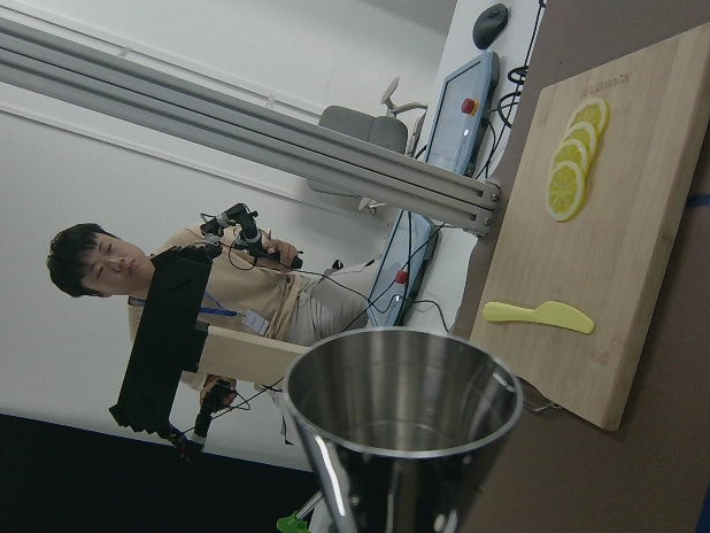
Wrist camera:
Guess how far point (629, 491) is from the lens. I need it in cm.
39.4 cm
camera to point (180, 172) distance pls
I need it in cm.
243.7 cm
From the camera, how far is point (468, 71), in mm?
1122 mm
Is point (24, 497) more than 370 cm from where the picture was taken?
no
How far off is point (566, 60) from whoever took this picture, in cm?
62.5 cm
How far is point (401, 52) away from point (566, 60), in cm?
224.6 cm
